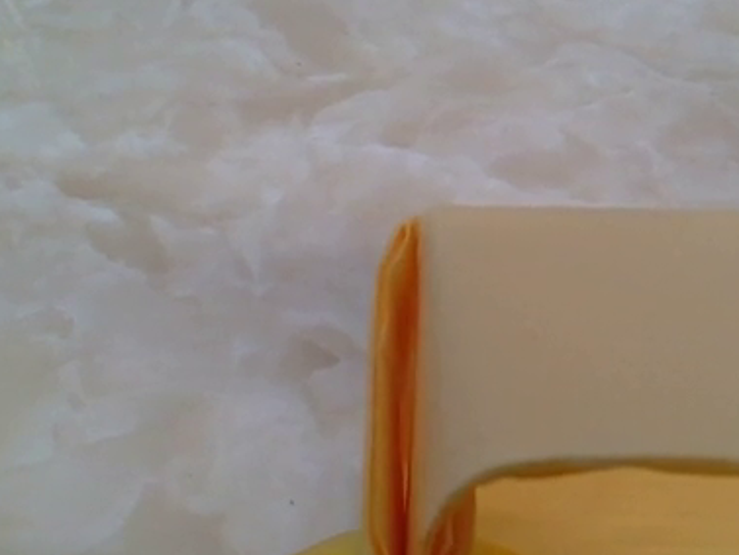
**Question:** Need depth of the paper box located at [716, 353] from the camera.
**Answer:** 2.6 in.

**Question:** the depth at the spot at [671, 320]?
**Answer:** 2.7 in.

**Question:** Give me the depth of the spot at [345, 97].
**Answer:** 9.9 in.

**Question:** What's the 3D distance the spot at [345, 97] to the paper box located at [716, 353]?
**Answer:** 7.9 in.

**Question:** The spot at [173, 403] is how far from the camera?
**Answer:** 7.3 in.

